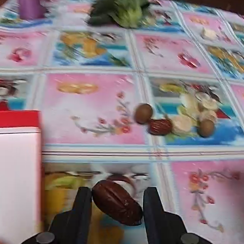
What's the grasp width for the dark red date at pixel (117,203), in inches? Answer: 0.7 in
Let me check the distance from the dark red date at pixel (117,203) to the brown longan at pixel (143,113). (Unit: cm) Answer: 15.7 cm
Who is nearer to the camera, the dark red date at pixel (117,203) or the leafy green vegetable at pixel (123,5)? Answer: The dark red date
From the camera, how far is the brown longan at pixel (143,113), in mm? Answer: 263 mm
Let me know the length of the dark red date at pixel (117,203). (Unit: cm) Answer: 3.3 cm
